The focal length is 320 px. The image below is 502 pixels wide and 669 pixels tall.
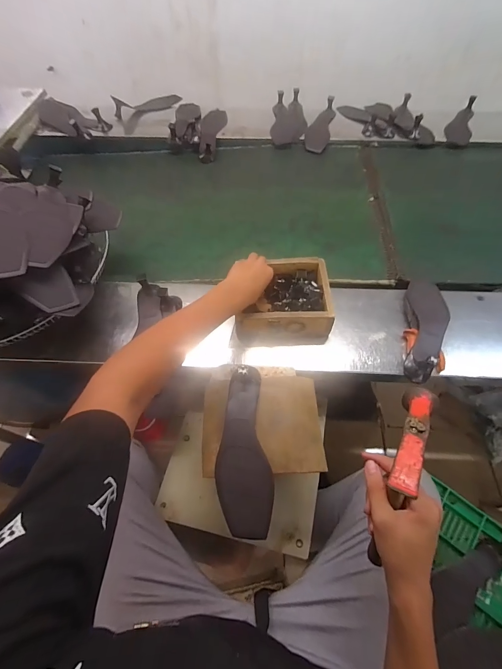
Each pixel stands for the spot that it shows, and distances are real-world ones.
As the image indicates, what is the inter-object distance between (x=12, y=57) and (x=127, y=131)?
1111 mm

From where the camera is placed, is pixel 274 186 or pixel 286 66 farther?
pixel 286 66

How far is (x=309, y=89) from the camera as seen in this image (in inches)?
62.12

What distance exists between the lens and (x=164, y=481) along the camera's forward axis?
1.968 feet

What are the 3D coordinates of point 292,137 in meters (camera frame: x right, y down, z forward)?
(0.128, -0.612, 0.986)

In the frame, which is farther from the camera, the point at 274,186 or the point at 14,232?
the point at 274,186

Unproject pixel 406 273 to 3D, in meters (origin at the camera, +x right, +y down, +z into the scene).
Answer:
(0.351, -0.138, 0.716)

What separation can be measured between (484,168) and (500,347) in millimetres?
650

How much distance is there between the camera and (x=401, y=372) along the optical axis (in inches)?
22.25

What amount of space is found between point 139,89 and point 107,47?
0.197 metres

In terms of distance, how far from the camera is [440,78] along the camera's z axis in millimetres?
1538

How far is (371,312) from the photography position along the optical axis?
646mm

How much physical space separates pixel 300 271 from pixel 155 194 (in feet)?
1.592

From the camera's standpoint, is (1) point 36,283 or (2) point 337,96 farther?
(2) point 337,96

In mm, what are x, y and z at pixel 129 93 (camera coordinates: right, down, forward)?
(-633, -1253, 1653)

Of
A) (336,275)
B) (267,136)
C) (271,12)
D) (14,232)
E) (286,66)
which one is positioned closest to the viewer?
(14,232)

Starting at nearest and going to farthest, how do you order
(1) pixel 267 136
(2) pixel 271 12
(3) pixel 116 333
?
1. (3) pixel 116 333
2. (1) pixel 267 136
3. (2) pixel 271 12

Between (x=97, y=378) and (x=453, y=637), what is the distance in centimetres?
74.8

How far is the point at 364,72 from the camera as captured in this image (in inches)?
59.88

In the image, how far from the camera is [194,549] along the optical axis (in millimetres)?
687

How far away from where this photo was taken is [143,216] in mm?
805

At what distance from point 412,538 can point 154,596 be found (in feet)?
1.240

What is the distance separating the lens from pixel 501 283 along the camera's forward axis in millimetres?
684
